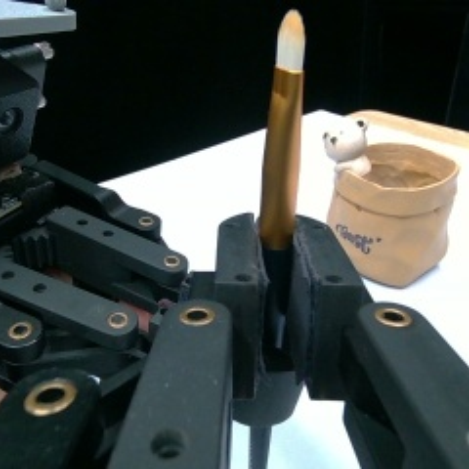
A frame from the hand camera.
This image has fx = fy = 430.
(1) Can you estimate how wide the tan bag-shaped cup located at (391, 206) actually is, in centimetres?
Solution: 7.3 centimetres
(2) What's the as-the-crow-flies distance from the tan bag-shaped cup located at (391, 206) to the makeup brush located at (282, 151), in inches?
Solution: 7.5 inches
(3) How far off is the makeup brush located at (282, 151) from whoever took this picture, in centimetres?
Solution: 8.8 centimetres
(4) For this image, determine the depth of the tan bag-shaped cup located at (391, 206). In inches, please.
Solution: 10.1 inches
